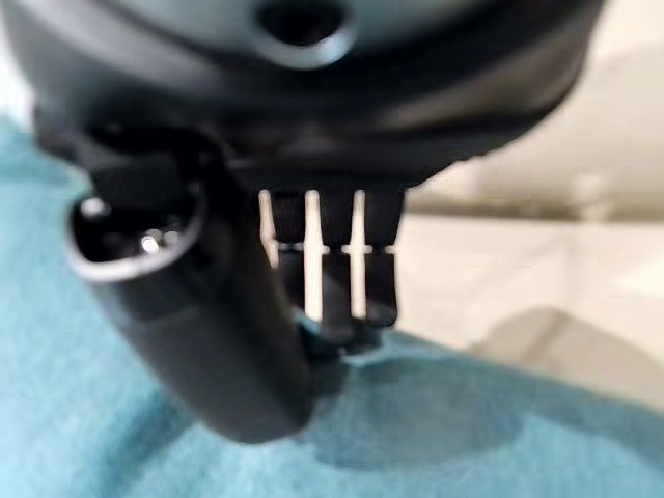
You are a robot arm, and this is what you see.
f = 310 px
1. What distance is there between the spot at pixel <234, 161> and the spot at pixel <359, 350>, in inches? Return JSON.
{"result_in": 4}
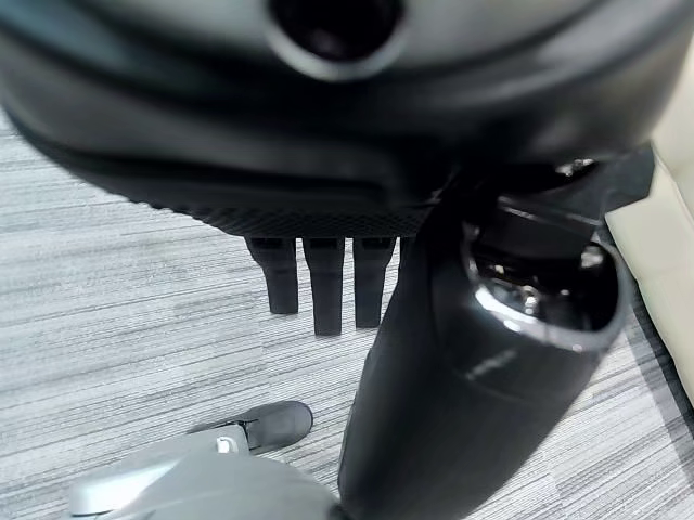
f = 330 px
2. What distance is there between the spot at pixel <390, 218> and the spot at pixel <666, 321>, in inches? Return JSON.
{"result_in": 41}
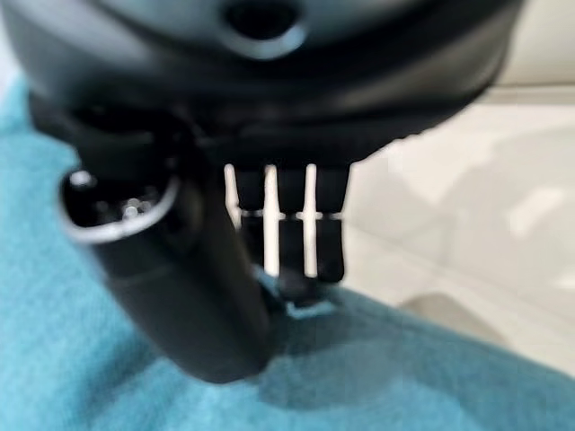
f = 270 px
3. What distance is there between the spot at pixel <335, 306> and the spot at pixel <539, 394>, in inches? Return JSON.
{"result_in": 3}
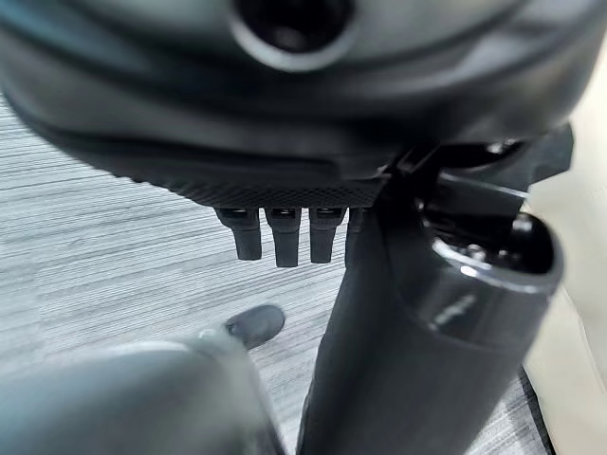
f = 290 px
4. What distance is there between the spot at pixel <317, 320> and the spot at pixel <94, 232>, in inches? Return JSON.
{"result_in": 18}
